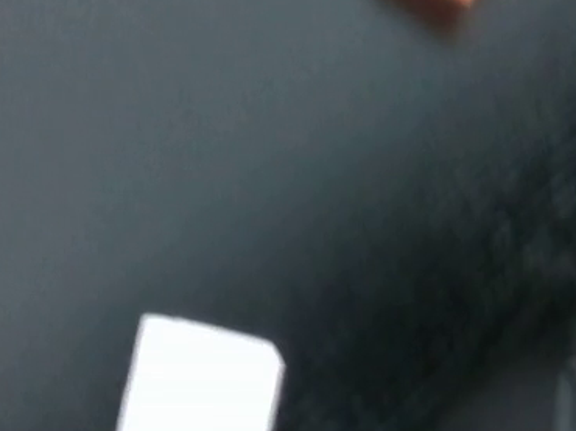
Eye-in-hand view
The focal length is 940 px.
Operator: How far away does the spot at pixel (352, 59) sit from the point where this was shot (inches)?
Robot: Approx. 12.7 in.
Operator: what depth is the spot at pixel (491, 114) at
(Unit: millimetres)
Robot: Approx. 317 mm.
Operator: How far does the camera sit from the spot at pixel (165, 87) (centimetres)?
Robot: Approx. 32.3 cm.
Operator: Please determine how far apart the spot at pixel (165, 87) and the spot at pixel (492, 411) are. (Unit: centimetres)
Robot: Approx. 15.0 cm.
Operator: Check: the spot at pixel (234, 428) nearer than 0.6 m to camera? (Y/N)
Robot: Y.
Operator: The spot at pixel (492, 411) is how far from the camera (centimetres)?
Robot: Approx. 28.9 cm.
